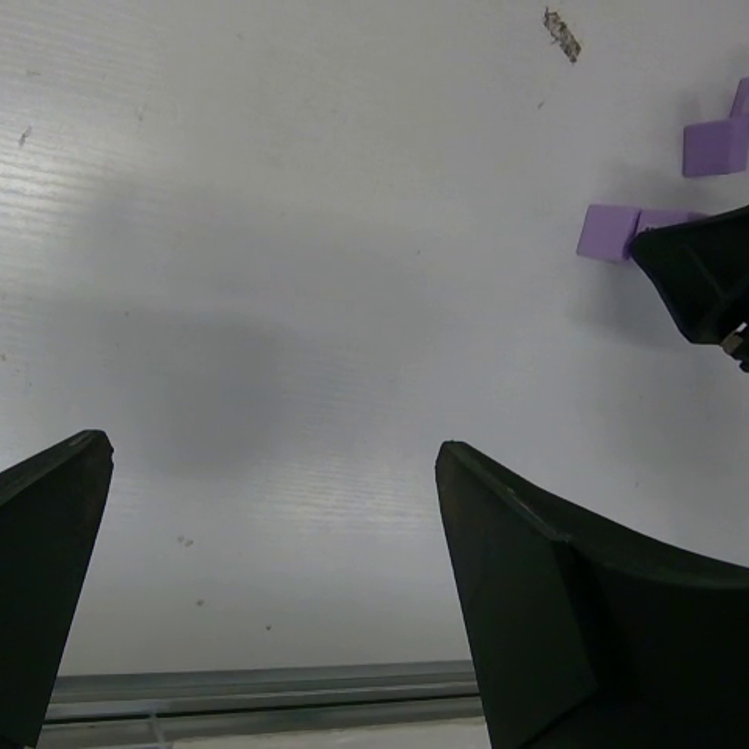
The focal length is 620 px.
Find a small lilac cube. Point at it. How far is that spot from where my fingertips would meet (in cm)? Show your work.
Where the fingertips would meet: at (269, 449), depth ≈ 14.9 cm
Small lilac cube: at (717, 147), depth ≈ 34.7 cm
Forward = object depth - fingertip depth = 34.7 - 14.9 = 19.8 cm
Right of the fingertips ≈ 24.7 cm
Down from the fingertips ≈ -15.0 cm
Distance = √(forward² + right² + down²) = √(19.8² + 24.7² + (-15.0)²) = 35.0 cm
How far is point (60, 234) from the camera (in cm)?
27.3
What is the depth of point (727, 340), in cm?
26.9
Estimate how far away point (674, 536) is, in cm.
44.3
